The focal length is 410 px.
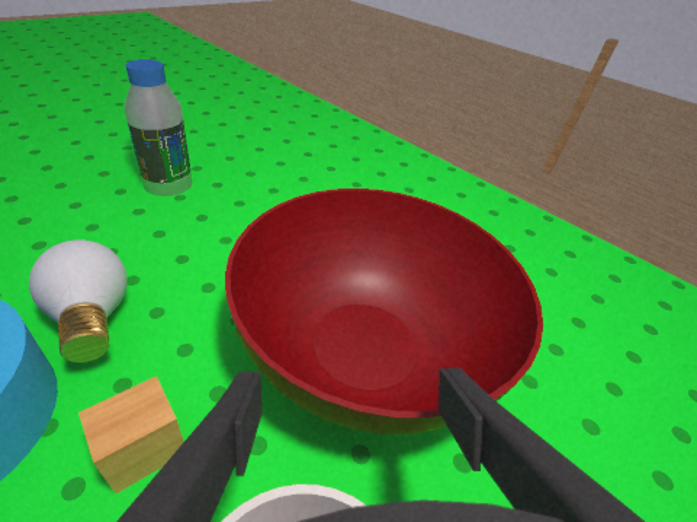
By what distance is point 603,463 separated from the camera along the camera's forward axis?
0.821 ft

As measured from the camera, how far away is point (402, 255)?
0.324 metres

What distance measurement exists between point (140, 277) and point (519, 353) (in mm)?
273

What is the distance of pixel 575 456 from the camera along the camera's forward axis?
0.251 metres

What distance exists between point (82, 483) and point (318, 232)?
0.685 ft

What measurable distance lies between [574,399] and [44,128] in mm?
603

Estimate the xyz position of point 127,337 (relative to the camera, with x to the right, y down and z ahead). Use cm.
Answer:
(-15.2, 5.2, 27.0)

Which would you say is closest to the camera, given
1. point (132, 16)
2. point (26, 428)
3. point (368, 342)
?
point (26, 428)

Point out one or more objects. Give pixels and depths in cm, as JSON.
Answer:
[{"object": "bottle", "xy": [157, 129], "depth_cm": 35.1}, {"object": "bulb", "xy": [79, 295], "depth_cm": 23.7}, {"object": "block", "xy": [131, 434], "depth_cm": 18.7}, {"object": "bowl", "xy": [379, 306], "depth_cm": 31.5}]

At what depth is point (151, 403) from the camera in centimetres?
19.9

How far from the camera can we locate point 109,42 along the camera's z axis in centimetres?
72.9

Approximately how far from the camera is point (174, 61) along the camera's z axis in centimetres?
69.1

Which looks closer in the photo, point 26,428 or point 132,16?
point 26,428

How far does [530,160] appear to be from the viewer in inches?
90.59

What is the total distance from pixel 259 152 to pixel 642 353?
419 mm

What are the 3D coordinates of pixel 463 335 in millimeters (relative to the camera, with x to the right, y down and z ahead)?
(78, 51, 283)

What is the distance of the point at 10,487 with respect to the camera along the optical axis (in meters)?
0.196
